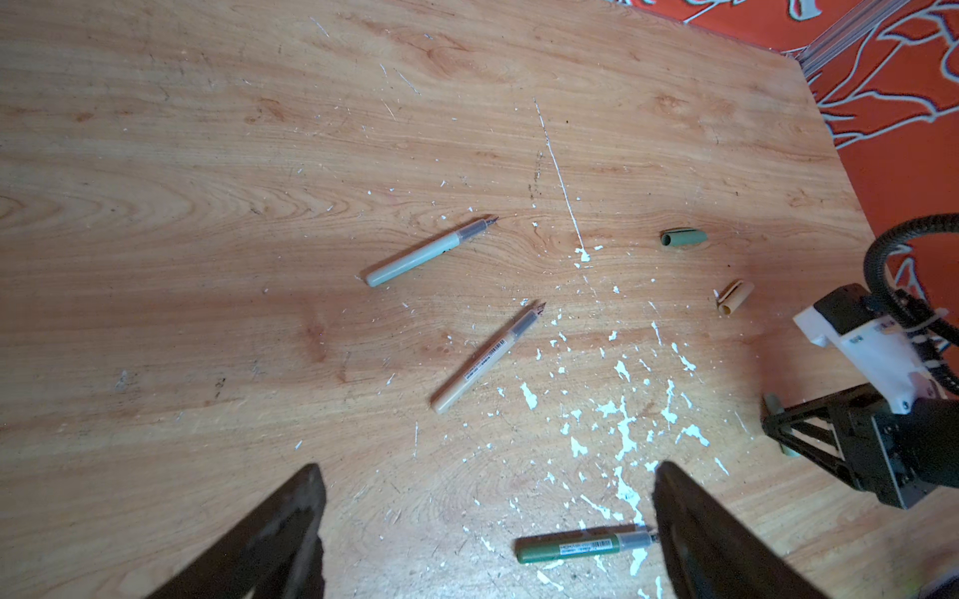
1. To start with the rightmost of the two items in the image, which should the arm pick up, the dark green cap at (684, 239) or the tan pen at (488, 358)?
The dark green cap
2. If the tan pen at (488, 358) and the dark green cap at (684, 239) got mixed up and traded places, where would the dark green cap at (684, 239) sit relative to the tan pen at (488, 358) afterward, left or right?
Left
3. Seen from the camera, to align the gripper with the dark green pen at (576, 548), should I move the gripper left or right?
Right
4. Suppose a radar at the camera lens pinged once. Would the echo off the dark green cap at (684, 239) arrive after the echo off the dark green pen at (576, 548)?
Yes
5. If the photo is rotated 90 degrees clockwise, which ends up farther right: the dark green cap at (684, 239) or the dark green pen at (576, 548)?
The dark green cap
